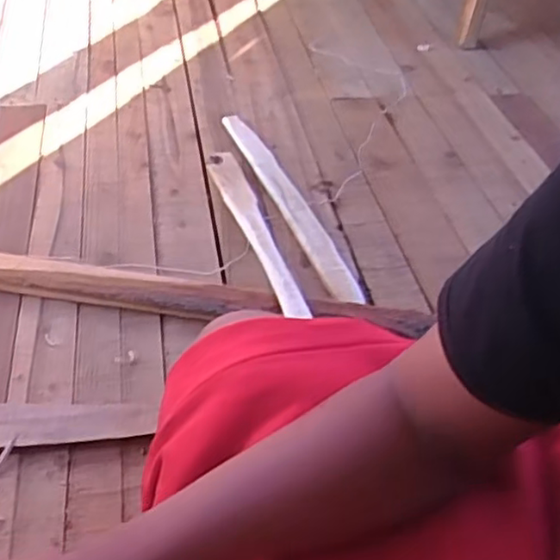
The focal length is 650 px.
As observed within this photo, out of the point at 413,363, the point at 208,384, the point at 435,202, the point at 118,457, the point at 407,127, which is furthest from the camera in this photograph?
the point at 407,127

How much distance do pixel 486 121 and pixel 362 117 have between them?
0.247 meters

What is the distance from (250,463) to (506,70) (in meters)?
1.270

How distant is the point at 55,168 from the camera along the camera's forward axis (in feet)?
3.337

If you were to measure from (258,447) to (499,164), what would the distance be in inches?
34.08

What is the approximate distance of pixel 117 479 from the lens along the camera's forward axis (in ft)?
2.140

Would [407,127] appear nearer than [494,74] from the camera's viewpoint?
Yes

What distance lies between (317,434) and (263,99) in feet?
2.945

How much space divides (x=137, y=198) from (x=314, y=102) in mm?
443

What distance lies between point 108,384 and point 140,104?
0.616 metres

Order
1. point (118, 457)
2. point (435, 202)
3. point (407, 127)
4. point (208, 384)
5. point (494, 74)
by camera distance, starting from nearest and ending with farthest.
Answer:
1. point (208, 384)
2. point (118, 457)
3. point (435, 202)
4. point (407, 127)
5. point (494, 74)

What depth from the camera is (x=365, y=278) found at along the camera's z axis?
35.73 inches

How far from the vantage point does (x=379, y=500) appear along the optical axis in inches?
17.38

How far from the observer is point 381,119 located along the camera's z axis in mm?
1221

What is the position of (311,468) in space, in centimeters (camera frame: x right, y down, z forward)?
(2.1, 12.7, 44.0)

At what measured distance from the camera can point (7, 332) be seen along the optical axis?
0.763 m

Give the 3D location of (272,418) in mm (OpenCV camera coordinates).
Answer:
(-6, 110, 517)

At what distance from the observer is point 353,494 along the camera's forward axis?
1.444ft

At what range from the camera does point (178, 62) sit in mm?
1276

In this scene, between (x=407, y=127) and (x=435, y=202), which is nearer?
(x=435, y=202)

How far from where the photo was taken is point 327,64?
1.344m

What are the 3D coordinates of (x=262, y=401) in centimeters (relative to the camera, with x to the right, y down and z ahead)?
(-1.5, 9.8, 52.6)

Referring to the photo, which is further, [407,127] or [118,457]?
[407,127]
